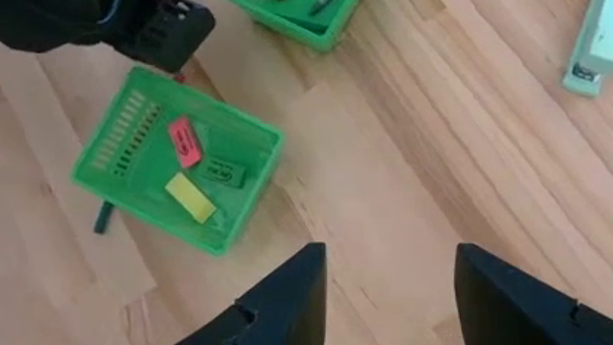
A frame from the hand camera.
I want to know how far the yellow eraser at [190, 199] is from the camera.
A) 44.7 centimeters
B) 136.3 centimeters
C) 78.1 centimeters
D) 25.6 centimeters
A) 44.7 centimeters
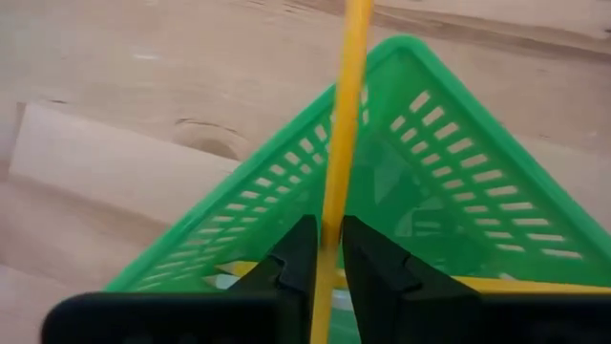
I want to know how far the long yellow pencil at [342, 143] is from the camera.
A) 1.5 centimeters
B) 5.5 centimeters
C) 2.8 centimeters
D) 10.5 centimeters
D) 10.5 centimeters
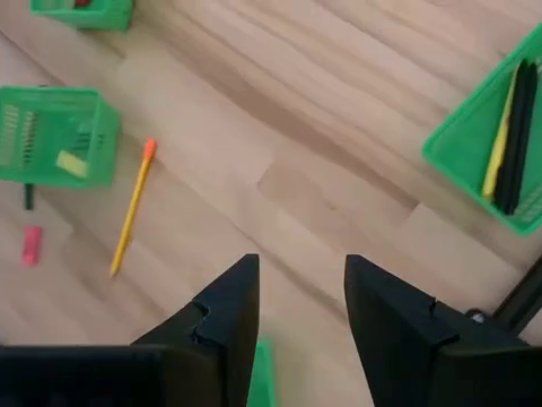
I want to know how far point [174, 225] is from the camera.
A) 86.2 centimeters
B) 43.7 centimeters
B) 43.7 centimeters
